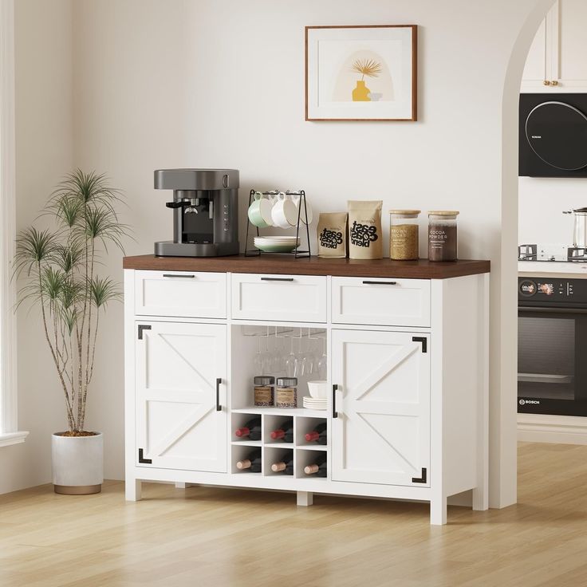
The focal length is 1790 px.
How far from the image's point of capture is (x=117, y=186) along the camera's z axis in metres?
8.29

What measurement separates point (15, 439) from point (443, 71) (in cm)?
247

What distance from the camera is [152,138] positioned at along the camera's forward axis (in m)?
8.19

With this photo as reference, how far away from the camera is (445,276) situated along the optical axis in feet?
22.7

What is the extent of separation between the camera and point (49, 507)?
760 centimetres

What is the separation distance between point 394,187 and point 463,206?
33cm

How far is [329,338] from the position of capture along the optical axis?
23.6 feet

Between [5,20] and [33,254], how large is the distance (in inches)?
40.4

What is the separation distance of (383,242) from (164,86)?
1.29 metres

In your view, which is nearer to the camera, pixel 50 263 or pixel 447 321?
pixel 447 321

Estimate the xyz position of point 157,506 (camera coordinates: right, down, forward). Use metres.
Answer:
(-0.58, 0.90, 7.59)

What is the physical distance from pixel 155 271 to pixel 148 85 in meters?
1.05

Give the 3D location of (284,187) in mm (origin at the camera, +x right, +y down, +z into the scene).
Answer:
(-40, -465, 7893)

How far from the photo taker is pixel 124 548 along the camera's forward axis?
21.6ft

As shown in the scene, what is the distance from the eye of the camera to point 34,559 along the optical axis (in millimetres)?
6406

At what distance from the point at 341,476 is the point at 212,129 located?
1777mm

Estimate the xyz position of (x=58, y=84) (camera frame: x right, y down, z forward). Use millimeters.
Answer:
(-1081, -963, 8260)

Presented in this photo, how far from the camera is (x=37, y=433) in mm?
8221

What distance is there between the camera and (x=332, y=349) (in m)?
7.20
